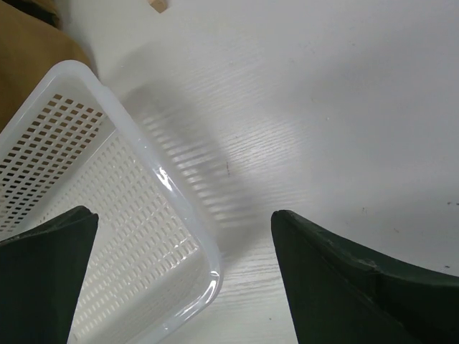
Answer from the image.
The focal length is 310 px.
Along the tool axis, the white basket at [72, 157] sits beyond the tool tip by 19.6 centimeters.
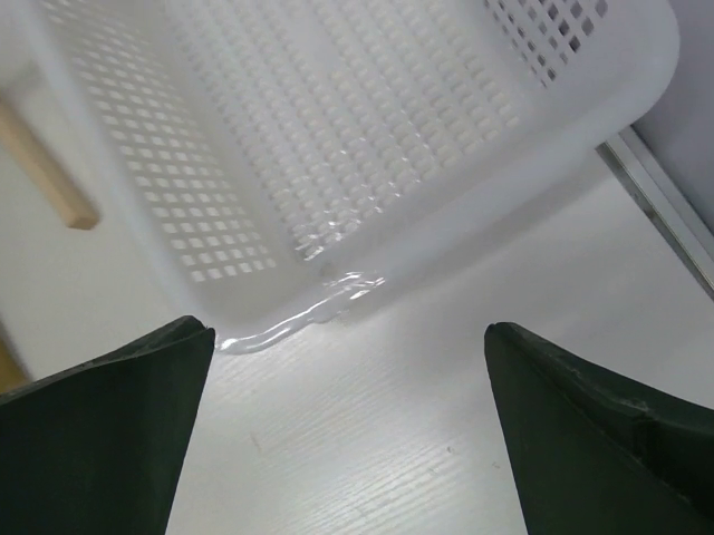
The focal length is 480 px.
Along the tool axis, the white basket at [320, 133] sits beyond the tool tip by 21.5 centimeters.
